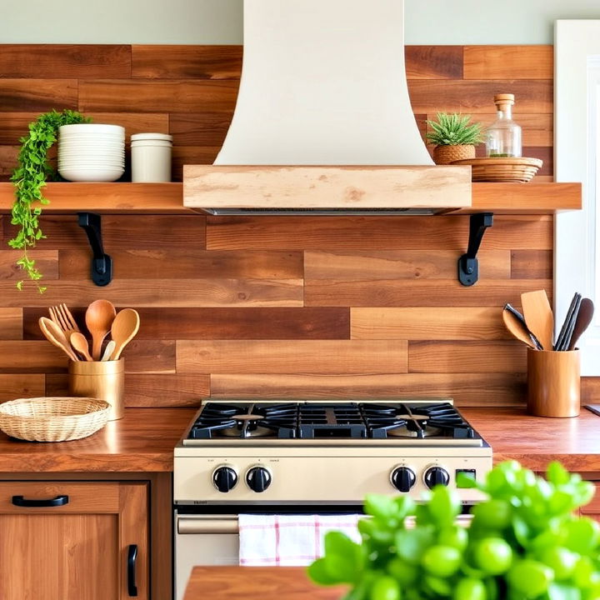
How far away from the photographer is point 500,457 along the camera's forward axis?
2.01 m

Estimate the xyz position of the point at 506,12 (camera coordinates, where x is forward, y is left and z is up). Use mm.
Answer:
(2602, -651, 906)

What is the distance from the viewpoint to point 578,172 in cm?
259

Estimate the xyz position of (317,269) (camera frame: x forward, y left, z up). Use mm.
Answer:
(2631, -57, 97)

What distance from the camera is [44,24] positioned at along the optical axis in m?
2.60

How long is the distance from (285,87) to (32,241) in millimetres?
952

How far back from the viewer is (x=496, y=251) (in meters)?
2.64

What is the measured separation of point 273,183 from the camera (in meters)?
2.13

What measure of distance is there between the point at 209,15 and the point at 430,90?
0.73 meters

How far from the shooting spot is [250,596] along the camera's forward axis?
3.71 ft

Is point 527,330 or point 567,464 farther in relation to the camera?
point 527,330

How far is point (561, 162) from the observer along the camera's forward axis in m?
2.58

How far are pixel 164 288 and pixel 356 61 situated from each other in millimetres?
925

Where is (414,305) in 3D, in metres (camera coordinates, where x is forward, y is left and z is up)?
(2.64, -0.37, -0.02)

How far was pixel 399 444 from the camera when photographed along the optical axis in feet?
6.67

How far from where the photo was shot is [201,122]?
261 centimetres

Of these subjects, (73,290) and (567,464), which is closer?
(567,464)

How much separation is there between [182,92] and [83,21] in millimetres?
383

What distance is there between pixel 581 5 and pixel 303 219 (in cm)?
110

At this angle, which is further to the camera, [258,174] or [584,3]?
[584,3]

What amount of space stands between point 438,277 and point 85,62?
131cm
